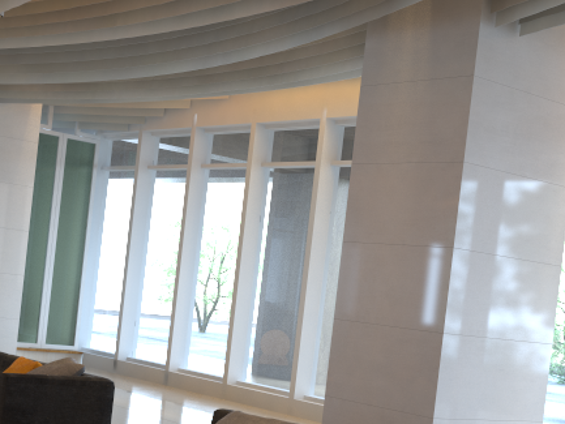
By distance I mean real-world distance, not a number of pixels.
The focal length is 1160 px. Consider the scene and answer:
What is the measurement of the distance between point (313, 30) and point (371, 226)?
5.85ft

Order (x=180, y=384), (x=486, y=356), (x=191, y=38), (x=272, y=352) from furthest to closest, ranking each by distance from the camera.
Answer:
(x=180, y=384) > (x=272, y=352) > (x=191, y=38) > (x=486, y=356)

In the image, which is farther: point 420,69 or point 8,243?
point 8,243

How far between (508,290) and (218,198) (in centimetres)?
740

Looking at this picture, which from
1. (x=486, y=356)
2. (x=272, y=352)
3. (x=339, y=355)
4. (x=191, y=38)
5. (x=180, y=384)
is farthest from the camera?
(x=180, y=384)

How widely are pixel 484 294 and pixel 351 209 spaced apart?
4.48 feet

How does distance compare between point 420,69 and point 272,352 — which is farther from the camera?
point 272,352

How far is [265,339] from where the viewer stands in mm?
14395

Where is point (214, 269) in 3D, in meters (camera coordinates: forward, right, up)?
(15.48, -0.90, -0.77)

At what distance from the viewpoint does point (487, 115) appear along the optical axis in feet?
28.0

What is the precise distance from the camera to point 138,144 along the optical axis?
17008 millimetres

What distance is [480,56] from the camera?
8.47 m

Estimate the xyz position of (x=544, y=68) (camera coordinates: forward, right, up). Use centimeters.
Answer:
(891, 201, 110)

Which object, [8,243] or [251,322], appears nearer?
[251,322]

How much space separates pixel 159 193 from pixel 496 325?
8900 millimetres

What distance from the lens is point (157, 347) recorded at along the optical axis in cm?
1636

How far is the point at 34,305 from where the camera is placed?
17.3 metres

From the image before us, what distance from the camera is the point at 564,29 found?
29.6 feet

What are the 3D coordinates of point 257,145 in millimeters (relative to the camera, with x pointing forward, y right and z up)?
(14786, -301, 822)

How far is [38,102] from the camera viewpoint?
15.6 m

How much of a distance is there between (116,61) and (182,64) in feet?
3.58

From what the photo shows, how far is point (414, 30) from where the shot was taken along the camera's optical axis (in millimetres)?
9011

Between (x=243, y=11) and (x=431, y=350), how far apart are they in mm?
3036
